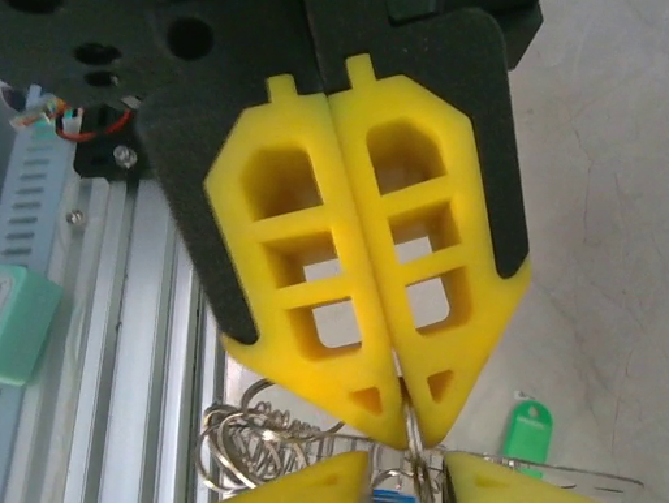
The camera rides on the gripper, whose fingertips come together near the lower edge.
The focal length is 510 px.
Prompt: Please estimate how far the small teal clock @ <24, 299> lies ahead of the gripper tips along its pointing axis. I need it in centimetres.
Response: roughly 17.3 centimeters

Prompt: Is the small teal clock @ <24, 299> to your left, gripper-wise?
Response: yes

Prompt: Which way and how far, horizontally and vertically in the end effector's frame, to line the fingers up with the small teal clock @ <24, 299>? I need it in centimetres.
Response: left 20.4 centimeters, then down 5.4 centimeters

